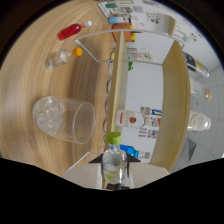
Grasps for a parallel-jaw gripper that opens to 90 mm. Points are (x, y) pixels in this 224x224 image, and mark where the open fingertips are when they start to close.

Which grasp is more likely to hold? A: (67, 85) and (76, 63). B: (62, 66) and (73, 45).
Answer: B

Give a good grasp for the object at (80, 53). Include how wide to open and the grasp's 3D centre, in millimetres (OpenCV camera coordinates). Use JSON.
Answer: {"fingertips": [[66, 46], [69, 63]], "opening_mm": 41, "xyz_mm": [-88, -115, 128]}

